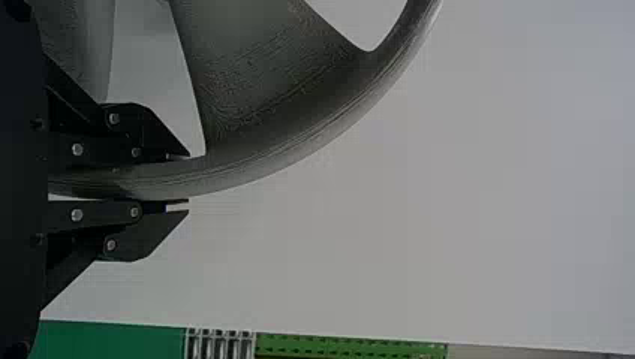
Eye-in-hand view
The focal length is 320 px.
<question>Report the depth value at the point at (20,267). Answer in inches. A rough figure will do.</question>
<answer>3</answer>
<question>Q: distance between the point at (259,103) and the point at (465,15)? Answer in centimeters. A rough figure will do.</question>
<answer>25</answer>
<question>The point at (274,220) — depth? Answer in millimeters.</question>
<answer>295</answer>
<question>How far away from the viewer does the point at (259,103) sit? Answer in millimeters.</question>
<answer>140</answer>
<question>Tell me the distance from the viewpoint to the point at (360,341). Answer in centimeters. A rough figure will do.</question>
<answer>125</answer>
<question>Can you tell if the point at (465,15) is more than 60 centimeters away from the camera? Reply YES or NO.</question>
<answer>NO.</answer>
